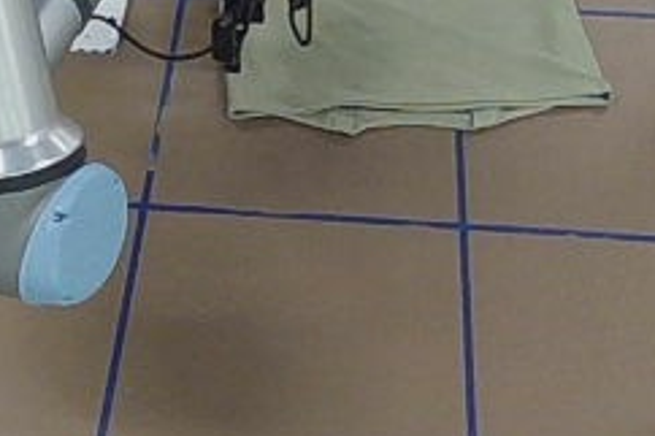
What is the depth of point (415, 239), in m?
1.23
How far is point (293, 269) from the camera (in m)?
1.20
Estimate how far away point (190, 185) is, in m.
1.27
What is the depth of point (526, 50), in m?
1.41
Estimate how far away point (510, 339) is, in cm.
114.9
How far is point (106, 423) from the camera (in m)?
1.09
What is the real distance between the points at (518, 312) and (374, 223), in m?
0.20
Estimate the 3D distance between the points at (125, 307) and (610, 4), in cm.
84.8
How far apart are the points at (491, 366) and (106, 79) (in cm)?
65.1
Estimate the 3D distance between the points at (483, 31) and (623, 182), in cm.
30.8
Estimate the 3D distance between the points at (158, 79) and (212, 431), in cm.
53.0
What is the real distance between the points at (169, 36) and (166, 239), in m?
0.35
